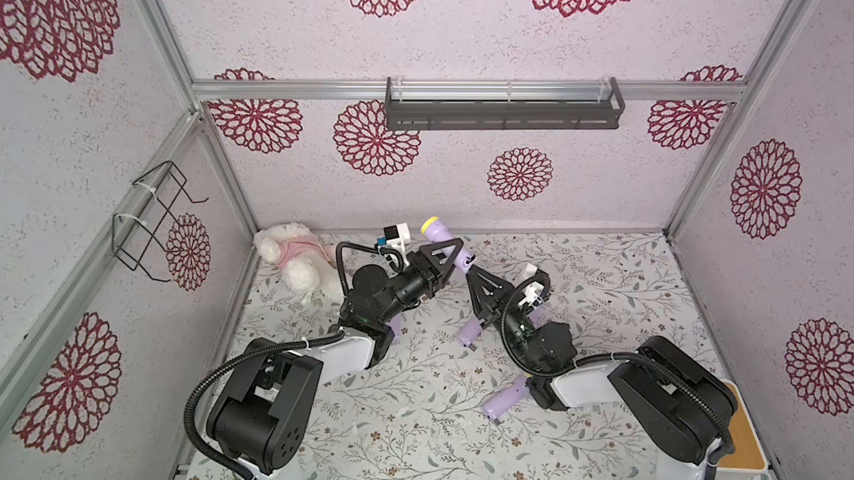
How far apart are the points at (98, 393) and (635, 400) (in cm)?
81.6
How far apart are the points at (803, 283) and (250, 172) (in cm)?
123.9
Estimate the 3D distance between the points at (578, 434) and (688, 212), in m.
0.70
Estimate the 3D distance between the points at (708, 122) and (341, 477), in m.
1.11
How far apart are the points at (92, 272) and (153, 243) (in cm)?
13.1
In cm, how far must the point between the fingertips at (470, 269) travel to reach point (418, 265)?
10.7
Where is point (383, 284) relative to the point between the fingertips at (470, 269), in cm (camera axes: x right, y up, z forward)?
-14.2, -2.4, -12.4
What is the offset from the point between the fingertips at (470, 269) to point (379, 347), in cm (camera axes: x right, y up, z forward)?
-15.2, -12.7, -9.2
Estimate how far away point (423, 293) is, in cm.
77.4
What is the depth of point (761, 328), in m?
0.95
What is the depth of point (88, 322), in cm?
69.6
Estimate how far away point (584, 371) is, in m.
0.65
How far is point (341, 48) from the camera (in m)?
0.89
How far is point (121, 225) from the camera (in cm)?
72.8
